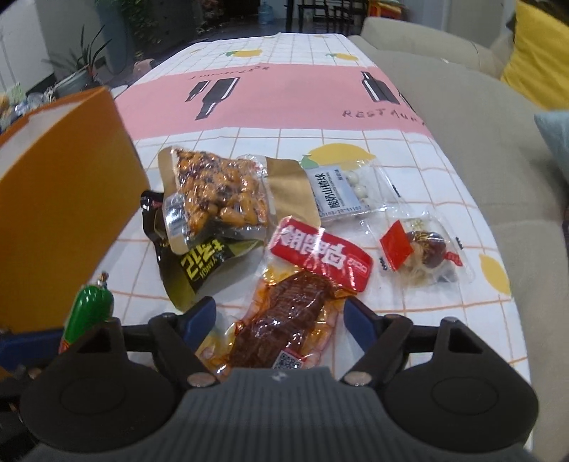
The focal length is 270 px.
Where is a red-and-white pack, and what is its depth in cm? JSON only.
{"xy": [313, 249], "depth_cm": 16.0}
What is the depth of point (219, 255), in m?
0.152
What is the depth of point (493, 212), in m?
0.207
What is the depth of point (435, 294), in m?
0.152
